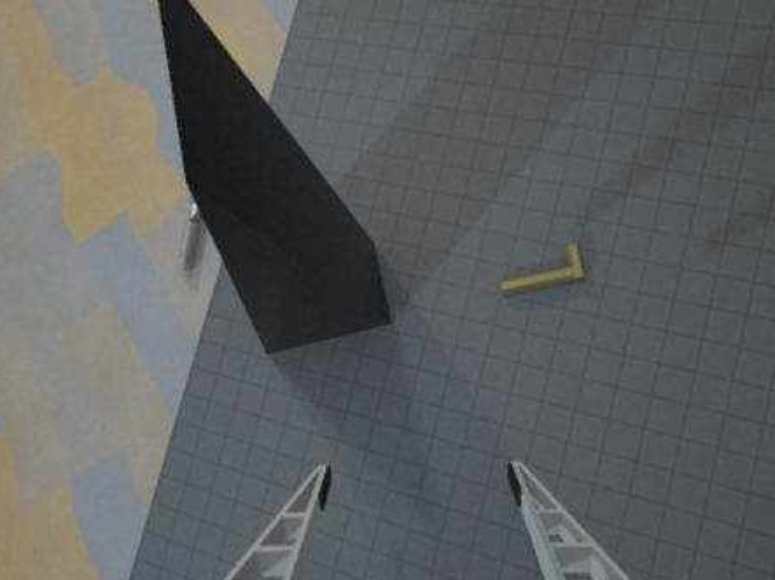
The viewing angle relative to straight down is 17 deg.
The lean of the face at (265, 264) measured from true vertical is 0 deg.
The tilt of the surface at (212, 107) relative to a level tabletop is 90 deg.
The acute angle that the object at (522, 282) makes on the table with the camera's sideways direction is 10 deg.
